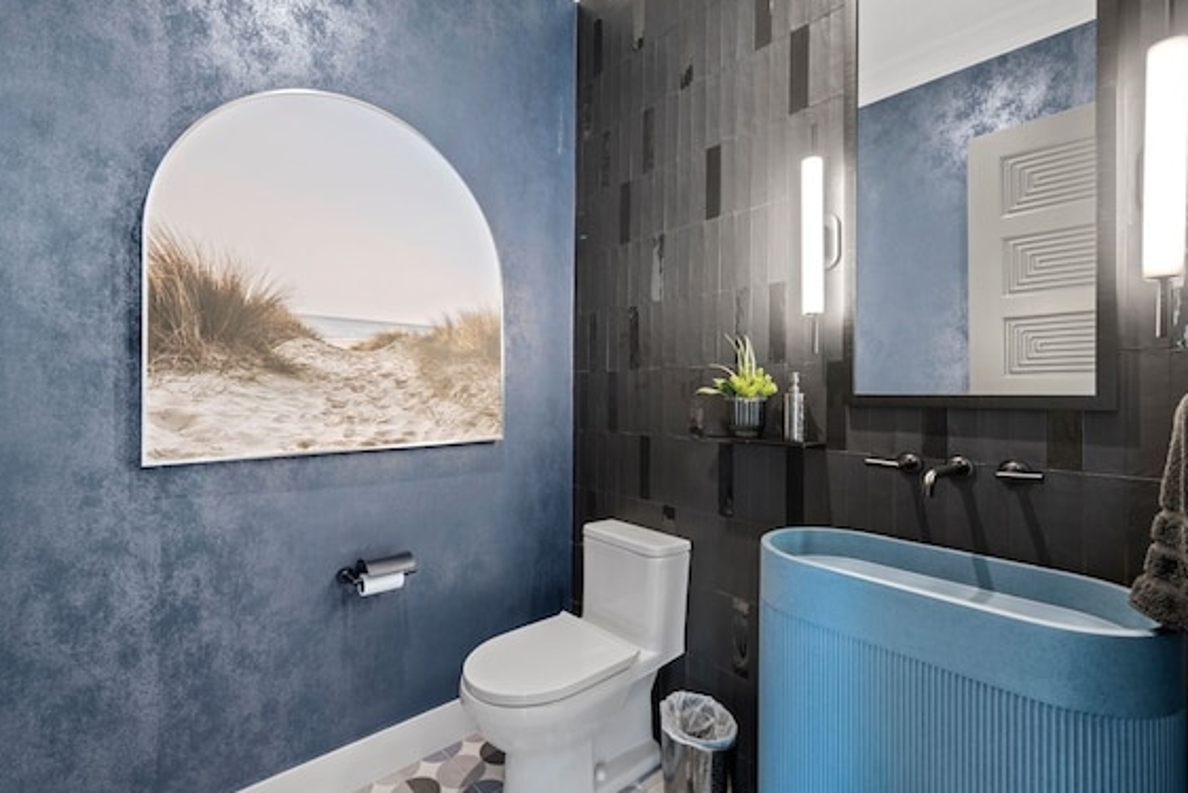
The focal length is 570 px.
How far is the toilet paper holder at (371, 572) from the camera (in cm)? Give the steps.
Endpoints: (337, 581), (417, 568)
Actual span ≈ 24.1 cm
Span in the image = √((417 − 337)² + (581 − 568)²) = 81 px
Depth = focal length × actual span / span in the image = 570 × 24.1 / 81 = 169.6 cm
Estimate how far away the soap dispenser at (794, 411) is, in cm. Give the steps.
Endpoints: (794, 371), (794, 443)
Actual span ≈ 18.7 cm
Span in the image = 443 − 371 = 72 px
Depth = focal length × actual span / span in the image = 570 × 18.7 / 72 = 148.0 cm
